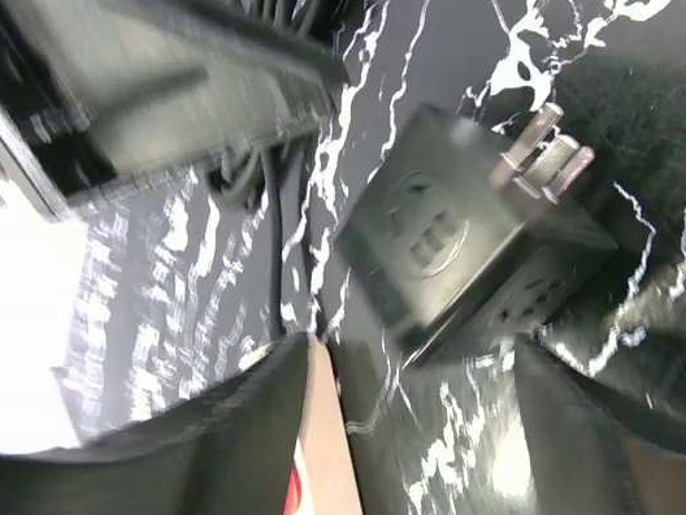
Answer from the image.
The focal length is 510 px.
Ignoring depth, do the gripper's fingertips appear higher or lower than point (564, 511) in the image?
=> higher
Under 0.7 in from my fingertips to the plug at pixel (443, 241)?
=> no
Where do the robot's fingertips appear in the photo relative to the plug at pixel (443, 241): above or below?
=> below
